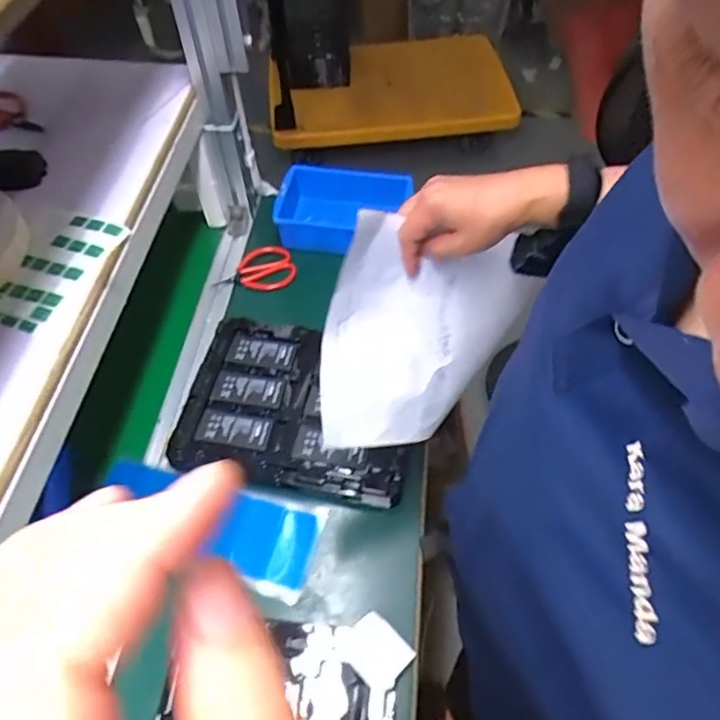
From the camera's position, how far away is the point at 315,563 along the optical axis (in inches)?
25.32

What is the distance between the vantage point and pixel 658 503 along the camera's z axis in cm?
22.0

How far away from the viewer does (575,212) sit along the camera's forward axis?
0.498 m

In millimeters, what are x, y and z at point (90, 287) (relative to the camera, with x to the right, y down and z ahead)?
(-264, -71, 579)

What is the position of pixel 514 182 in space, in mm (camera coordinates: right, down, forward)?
(130, -149, 497)

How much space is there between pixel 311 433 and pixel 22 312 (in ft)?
1.071

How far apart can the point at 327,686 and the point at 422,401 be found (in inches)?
11.48

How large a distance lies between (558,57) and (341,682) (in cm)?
261.6

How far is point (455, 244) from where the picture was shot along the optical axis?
0.520 metres

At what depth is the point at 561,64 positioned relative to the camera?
2476 mm

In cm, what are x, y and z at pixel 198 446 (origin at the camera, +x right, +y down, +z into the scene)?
(-19.2, 10.3, 70.4)

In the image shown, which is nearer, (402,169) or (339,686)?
(339,686)

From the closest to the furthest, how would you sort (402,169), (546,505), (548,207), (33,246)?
(546,505) < (548,207) < (33,246) < (402,169)

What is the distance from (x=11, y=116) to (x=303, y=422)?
533 mm

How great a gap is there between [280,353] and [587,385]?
53.9cm

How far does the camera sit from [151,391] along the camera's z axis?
83.2cm

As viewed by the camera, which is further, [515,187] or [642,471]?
[515,187]

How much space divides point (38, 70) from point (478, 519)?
836 millimetres

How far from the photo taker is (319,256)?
92.0 cm

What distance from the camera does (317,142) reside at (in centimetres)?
207.5

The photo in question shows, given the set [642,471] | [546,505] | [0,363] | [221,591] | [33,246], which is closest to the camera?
[221,591]

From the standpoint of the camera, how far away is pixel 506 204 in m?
0.490

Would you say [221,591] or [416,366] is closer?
[221,591]
